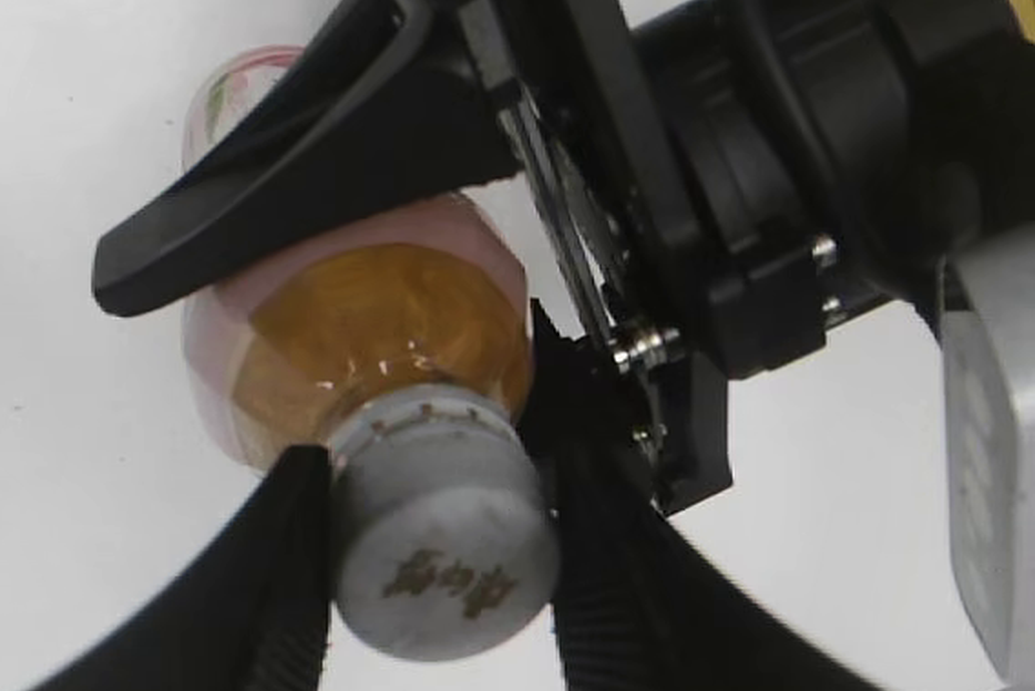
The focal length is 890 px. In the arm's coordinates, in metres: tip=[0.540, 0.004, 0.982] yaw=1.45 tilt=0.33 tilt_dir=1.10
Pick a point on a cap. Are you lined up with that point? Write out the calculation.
Cap: pixel (436, 556)
Where the gripper would land: (447, 519)
Error right in the picture ≈ -0.008 m
Error up in the picture ≈ 0.014 m, after correcting for the viewing angle (in raw pixels, the point is below the landing spot)
Picture right, in the arm's axes = (cos(yaw), sin(yaw)) = (cos(1.45), sin(1.45)) = (0.121, 0.993)
Picture up, in the arm's axes = (-sin(yaw), cos(yaw)) = (-0.993, 0.121)
Move = error right · picture right + error up · picture up = -0.008 · (0.121, 0.993) + 0.014 · (-0.993, 0.121) = (-0.015, -0.006) m
New position = tip + move = (0.540, 0.004) + (-0.015, -0.006) = (0.525, -0.002) m
Distance to move = √((-0.015)² + (-0.006)²) = 0.016 m
Lined up (within 0.02 m)? 0.016 < 0.02, so yes
